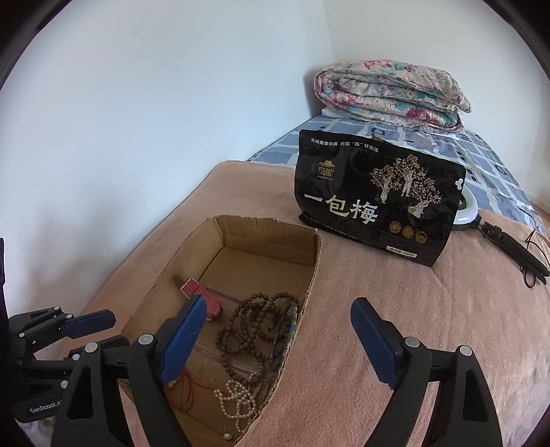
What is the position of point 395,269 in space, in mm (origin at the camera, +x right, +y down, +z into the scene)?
(165, 43, 258)

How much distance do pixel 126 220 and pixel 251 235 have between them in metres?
0.283

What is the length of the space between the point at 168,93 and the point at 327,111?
2.547ft

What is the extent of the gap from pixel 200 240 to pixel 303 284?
0.511 ft

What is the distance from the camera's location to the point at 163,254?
1.150 ft

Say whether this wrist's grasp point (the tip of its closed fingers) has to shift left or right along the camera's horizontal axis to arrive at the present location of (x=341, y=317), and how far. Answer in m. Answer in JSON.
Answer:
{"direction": "right", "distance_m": 0.075}

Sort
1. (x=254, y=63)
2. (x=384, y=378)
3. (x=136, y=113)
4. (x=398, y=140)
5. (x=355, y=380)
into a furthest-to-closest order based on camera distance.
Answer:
(x=398, y=140) > (x=254, y=63) > (x=136, y=113) > (x=355, y=380) > (x=384, y=378)

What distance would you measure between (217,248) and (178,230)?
4.97 inches

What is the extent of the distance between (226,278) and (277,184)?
248 mm

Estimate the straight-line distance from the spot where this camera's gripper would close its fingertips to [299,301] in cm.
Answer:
12.7

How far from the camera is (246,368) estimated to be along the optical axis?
0.195 m

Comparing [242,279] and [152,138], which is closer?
[242,279]

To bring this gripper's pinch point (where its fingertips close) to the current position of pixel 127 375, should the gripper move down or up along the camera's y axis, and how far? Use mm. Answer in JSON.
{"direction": "down", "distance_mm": 18}

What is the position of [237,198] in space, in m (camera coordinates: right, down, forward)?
(-0.081, -0.085, 0.437)

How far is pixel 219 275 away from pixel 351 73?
94.7 cm

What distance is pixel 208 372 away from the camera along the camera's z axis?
0.193 metres

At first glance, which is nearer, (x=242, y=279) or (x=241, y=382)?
(x=241, y=382)

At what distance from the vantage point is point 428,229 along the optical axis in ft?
0.720

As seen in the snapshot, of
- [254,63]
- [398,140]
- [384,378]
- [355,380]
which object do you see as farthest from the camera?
[398,140]

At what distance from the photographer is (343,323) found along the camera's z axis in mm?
221

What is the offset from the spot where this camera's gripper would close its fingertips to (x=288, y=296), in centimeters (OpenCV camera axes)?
(1.4, 3.0, 11.2)

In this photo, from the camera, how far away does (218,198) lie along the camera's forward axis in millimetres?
449

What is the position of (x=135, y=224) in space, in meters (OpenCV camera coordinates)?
(-0.300, -0.031, 0.379)

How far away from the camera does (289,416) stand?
0.155 metres

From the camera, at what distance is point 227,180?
490mm

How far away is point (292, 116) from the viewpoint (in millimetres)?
794
